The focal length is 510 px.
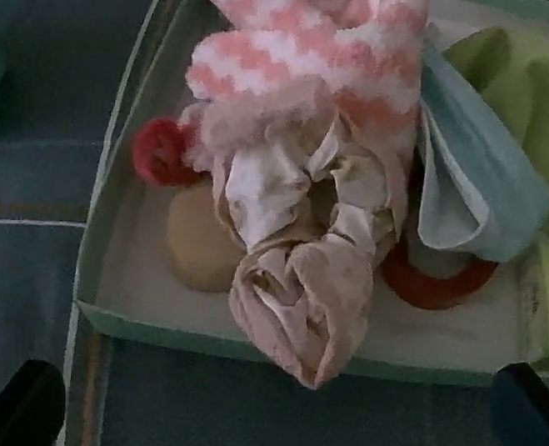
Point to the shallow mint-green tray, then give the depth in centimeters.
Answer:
(440, 363), 18.2 centimeters

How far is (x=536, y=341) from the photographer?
0.565ft

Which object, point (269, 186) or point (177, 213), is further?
point (177, 213)

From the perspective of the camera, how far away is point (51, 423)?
90 millimetres

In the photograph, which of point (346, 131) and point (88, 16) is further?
point (88, 16)

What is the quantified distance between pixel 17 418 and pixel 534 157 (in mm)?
223

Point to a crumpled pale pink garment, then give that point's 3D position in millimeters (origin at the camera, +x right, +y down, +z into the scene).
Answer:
[304,244], at (9, 7, 157)

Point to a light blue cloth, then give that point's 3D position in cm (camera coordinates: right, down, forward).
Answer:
(472,177), at (6.8, -1.5, 16.8)

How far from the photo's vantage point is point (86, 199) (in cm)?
22.0

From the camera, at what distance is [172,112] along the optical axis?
0.24m

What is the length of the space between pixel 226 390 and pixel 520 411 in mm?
113

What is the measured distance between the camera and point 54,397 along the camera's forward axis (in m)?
0.09

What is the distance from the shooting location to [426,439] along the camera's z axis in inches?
6.58

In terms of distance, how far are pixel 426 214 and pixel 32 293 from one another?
156mm

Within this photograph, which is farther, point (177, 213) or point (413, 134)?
point (177, 213)

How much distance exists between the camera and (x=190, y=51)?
0.26 m

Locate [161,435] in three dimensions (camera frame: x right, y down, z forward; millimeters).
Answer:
(-40, 75, 167)

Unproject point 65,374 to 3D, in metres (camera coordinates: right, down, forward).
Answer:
(-0.079, 0.057, 0.177)

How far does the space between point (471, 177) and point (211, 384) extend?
117 millimetres

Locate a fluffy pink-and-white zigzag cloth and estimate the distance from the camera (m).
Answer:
[321,42], 0.169 m

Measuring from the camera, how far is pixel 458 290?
0.600 ft
